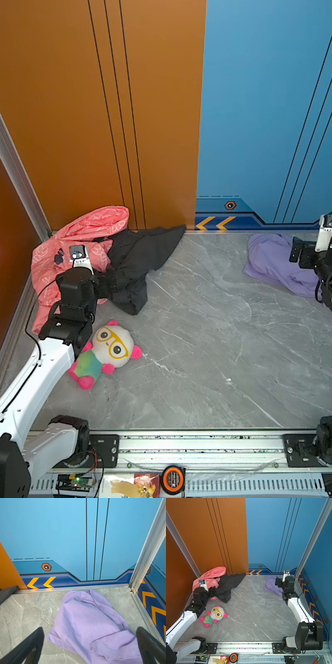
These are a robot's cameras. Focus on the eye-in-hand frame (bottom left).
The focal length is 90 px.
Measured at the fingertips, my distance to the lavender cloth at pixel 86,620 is 9.0 inches.
